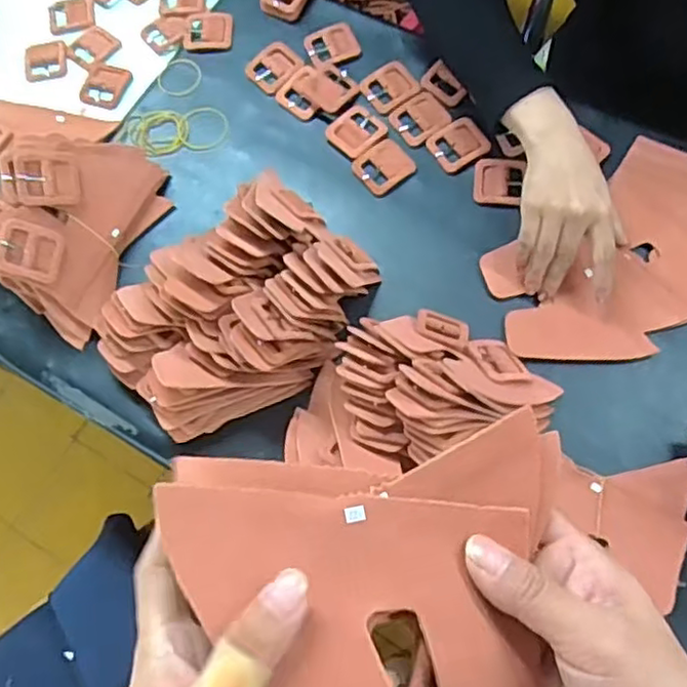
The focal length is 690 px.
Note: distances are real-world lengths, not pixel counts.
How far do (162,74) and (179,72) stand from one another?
0.76 inches

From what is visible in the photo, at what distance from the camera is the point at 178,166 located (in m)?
0.69

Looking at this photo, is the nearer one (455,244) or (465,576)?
(465,576)

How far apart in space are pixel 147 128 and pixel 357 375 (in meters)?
0.36

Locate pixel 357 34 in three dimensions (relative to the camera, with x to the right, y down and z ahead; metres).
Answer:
(0.014, -0.324, 0.721)

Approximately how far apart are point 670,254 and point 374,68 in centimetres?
34.2

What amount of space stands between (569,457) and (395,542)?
1.126 ft

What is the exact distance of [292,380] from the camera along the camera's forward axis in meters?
0.59

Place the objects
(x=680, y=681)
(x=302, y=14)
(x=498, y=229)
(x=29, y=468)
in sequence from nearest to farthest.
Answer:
(x=680, y=681), (x=498, y=229), (x=302, y=14), (x=29, y=468)

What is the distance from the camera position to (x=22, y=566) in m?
1.29

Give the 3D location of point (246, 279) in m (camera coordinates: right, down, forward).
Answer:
(-0.083, -0.055, 0.588)

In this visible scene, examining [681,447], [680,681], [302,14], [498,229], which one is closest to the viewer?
[680,681]

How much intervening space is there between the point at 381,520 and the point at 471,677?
6.7 centimetres

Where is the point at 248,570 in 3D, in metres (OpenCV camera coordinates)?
(-0.036, 0.086, 0.261)

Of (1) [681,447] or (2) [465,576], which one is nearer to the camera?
(2) [465,576]

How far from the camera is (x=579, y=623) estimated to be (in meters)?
0.25

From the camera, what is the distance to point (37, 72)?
2.449 ft

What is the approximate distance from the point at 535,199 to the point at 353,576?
0.41m

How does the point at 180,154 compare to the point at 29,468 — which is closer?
the point at 180,154

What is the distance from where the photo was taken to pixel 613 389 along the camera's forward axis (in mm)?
588

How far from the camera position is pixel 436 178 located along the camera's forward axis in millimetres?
660

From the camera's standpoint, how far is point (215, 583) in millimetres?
259

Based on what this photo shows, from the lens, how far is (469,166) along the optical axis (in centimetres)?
66.0
